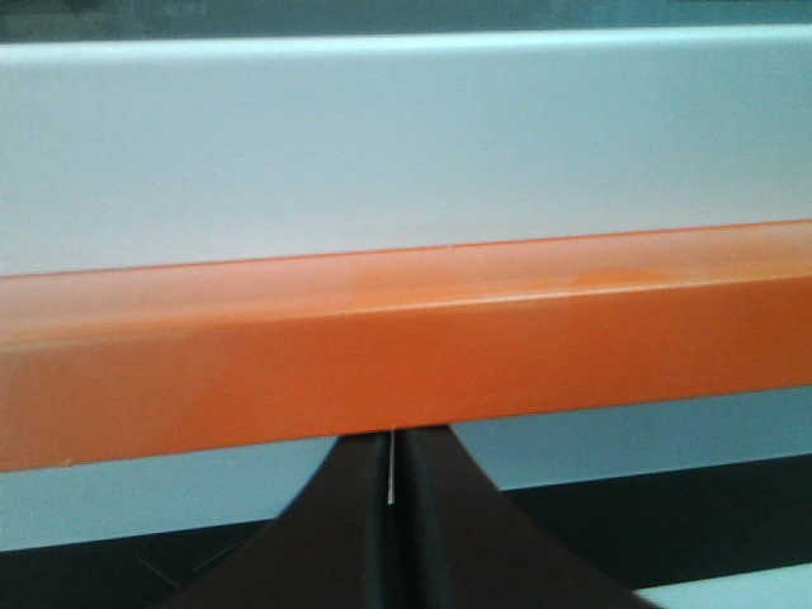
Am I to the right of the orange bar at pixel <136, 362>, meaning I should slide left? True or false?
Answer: true
